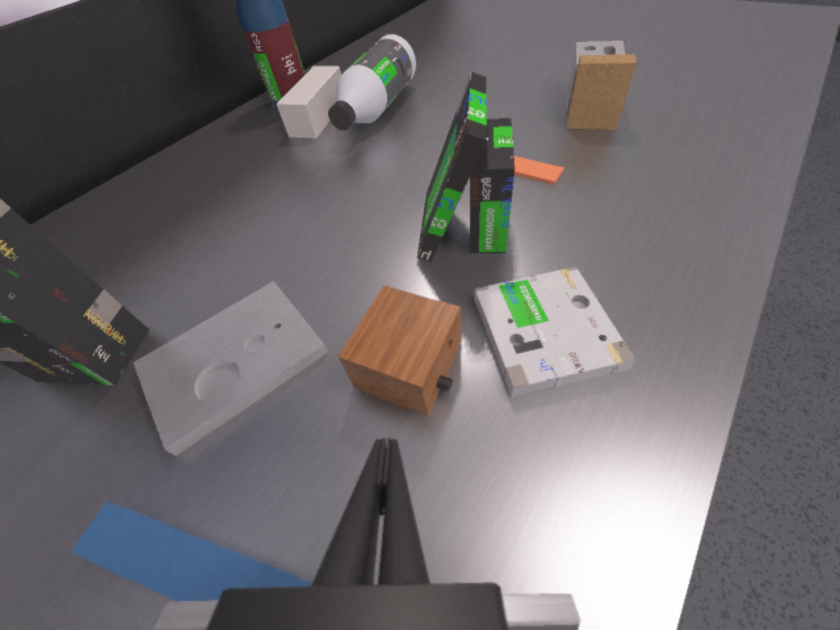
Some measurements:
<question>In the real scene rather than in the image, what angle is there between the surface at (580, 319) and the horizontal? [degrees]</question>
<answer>approx. 0°</answer>
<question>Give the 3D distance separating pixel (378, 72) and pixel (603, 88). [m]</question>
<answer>approx. 0.260 meters</answer>
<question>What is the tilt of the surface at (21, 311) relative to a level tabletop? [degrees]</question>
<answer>approx. 90°</answer>
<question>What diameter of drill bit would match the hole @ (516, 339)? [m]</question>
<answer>approx. 0.010 meters</answer>
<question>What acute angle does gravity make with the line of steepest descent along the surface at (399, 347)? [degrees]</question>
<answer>approx. 90°</answer>
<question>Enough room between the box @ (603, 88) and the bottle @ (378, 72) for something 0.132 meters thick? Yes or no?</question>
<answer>yes</answer>
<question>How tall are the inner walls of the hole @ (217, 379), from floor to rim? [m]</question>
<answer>approx. 0.005 meters</answer>
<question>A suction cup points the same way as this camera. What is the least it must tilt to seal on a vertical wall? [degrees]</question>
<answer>approx. 52°</answer>
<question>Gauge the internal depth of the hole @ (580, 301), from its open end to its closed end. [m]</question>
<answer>approx. 0.008 meters</answer>
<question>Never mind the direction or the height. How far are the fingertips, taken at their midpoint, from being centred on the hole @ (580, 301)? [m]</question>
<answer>approx. 0.183 meters</answer>
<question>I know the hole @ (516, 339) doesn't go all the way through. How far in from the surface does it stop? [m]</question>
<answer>approx. 0.011 meters</answer>
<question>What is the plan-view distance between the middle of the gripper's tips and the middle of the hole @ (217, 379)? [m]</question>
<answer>approx. 0.170 meters</answer>
